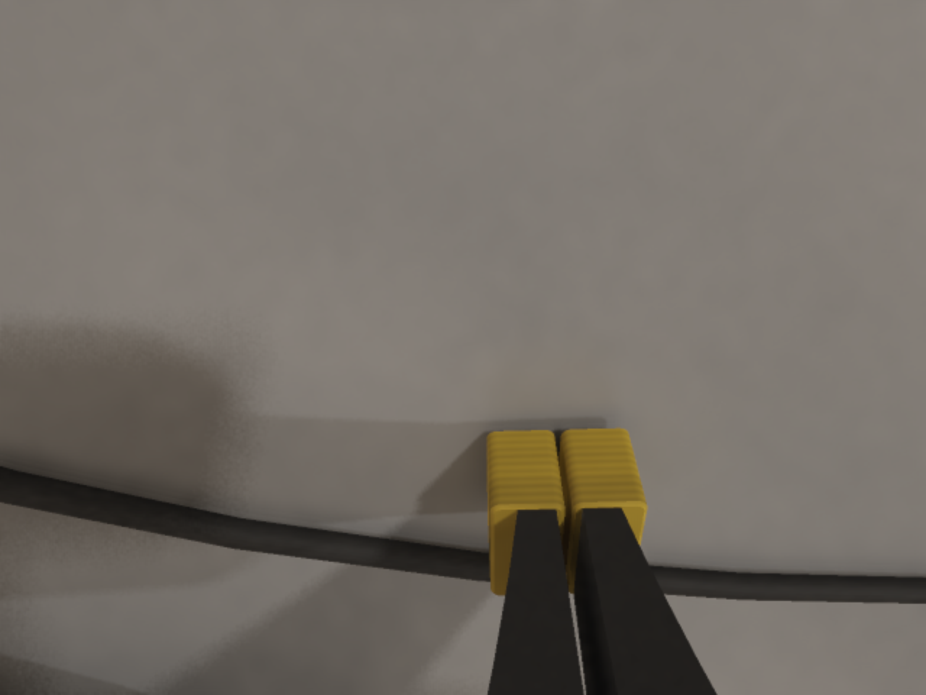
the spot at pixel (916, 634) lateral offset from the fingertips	82 mm right
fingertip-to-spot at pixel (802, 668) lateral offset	61 mm right
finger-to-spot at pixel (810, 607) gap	72 mm
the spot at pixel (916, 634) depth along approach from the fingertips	7 mm
